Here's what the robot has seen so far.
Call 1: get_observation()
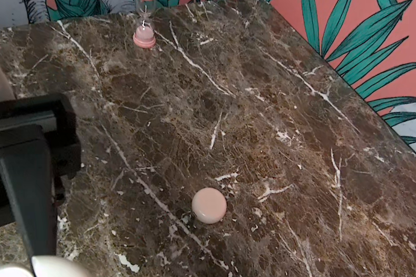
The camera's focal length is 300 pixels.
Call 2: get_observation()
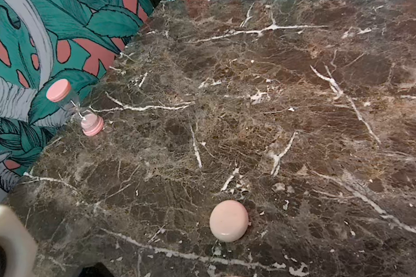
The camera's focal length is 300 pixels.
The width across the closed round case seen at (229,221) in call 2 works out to 5.0cm.
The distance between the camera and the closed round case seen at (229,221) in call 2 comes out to 36.9cm.
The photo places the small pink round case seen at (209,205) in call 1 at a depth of 42.1cm.
